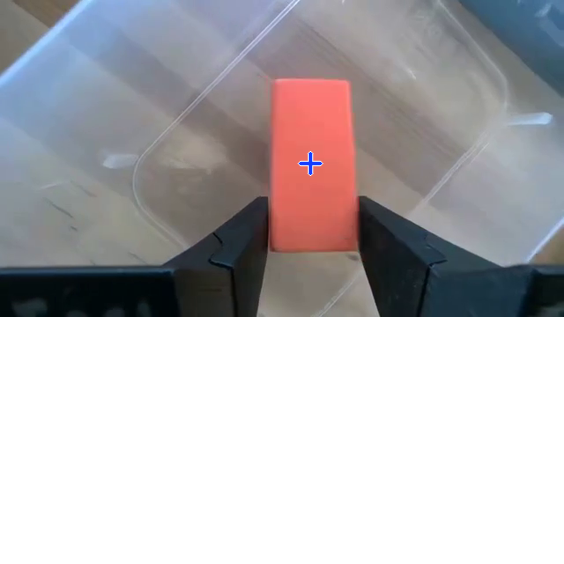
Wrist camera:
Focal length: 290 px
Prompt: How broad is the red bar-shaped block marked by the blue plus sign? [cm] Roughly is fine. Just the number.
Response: 3

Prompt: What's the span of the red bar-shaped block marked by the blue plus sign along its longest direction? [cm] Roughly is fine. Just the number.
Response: 6

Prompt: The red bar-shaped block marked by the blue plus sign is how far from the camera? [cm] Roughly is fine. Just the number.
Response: 10

